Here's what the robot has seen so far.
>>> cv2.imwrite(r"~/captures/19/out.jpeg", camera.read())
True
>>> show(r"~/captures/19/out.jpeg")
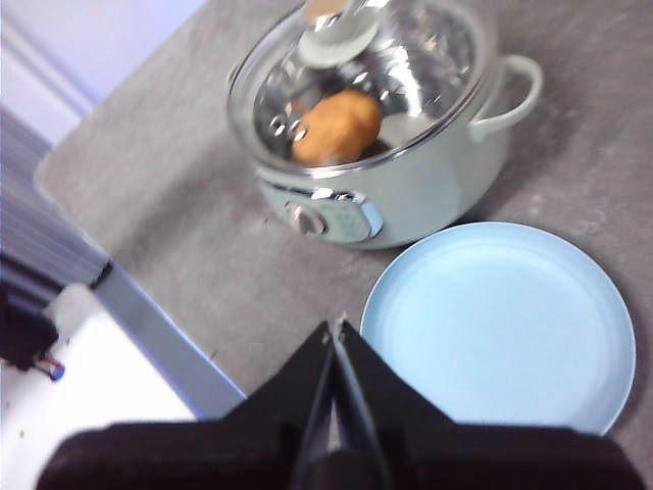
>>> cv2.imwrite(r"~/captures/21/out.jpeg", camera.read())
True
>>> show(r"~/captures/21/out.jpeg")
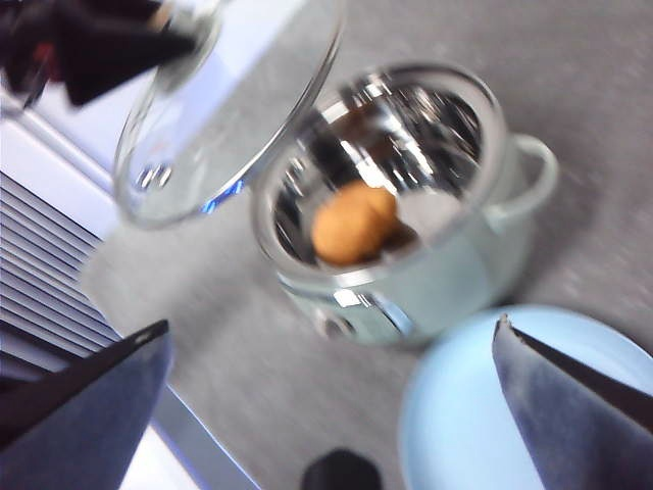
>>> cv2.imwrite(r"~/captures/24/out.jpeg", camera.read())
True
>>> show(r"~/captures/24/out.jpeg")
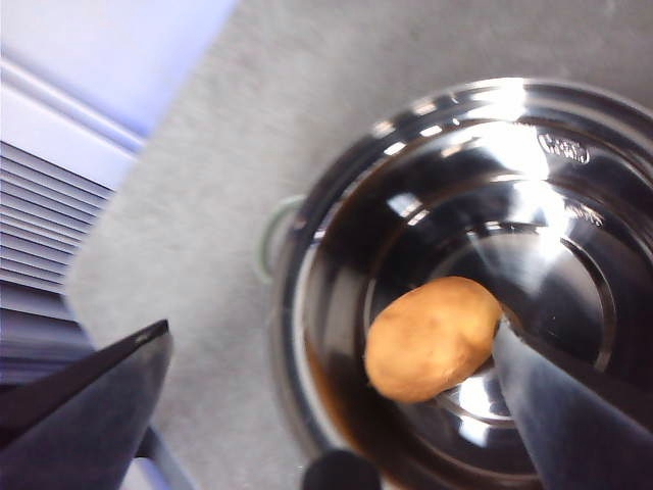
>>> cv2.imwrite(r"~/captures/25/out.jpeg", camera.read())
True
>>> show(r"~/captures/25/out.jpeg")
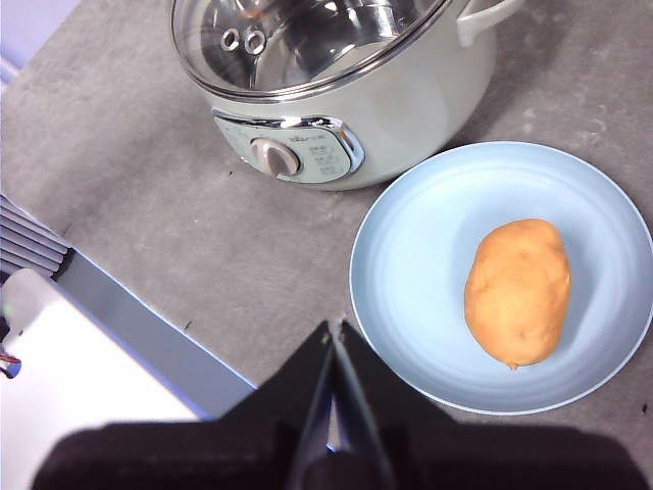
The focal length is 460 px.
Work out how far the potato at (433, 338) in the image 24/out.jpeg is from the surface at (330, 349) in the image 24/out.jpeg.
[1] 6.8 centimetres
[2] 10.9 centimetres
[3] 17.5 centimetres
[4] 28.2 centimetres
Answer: [1] 6.8 centimetres
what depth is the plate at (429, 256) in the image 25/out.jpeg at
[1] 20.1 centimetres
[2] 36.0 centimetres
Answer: [2] 36.0 centimetres
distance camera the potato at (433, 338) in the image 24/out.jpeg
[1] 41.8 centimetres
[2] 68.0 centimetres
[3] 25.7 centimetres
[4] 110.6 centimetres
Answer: [3] 25.7 centimetres
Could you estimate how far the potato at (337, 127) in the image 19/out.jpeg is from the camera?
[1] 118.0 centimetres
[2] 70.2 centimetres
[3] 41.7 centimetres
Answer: [3] 41.7 centimetres
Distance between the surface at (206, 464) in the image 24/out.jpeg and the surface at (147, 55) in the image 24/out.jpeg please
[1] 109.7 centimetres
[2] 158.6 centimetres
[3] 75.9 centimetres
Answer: [1] 109.7 centimetres
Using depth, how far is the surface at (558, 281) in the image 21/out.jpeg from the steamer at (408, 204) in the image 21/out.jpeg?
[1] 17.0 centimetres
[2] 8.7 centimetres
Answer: [1] 17.0 centimetres
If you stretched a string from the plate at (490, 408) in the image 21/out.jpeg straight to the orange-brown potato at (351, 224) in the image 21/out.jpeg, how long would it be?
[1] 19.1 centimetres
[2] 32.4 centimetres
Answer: [1] 19.1 centimetres
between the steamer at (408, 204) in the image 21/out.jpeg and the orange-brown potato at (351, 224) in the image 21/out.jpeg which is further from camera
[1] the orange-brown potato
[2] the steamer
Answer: [2] the steamer
